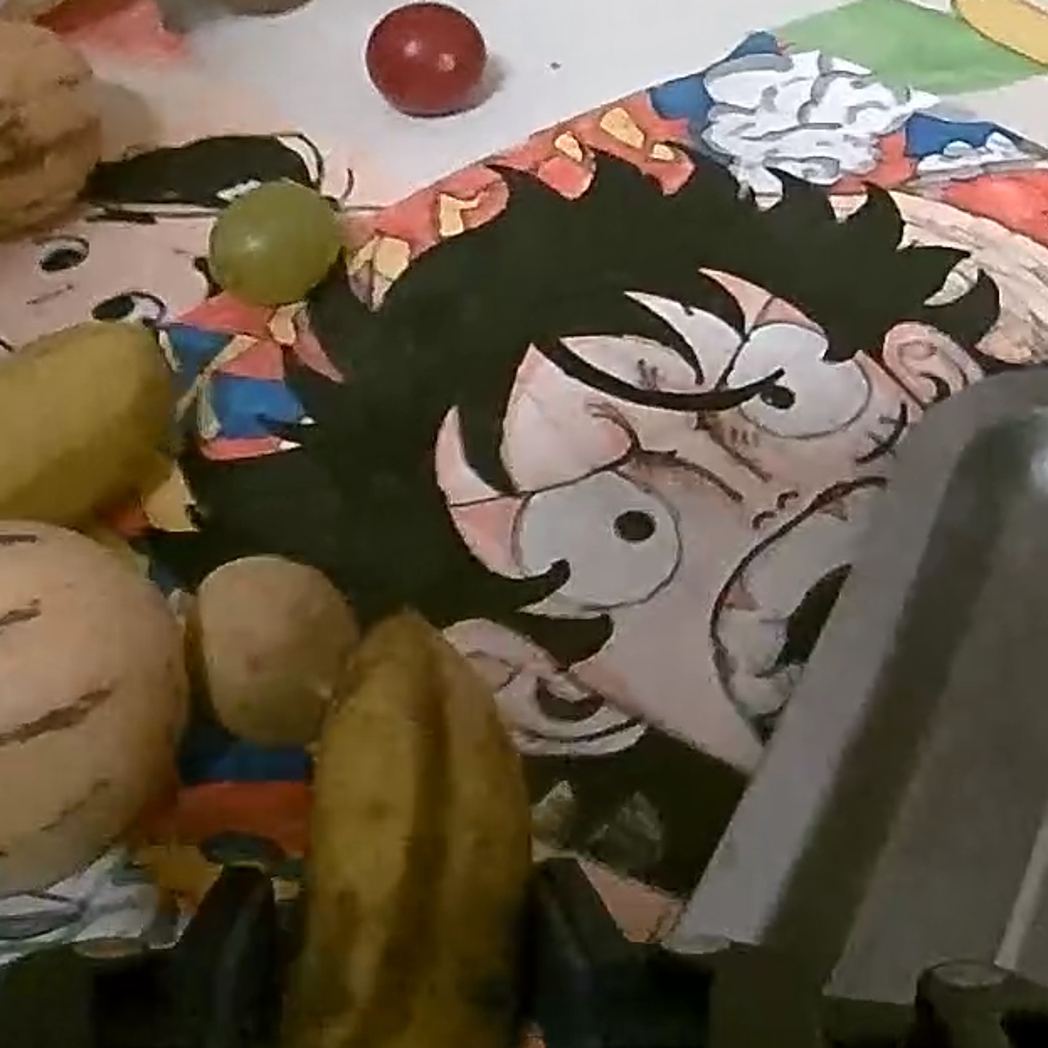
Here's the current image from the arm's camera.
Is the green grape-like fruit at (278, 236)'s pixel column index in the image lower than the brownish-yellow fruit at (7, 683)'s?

no

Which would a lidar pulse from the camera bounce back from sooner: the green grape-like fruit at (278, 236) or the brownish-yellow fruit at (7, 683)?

the brownish-yellow fruit

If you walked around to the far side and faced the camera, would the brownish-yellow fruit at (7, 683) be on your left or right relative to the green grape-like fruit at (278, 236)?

right

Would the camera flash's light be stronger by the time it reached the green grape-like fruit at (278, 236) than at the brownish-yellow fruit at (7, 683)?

no

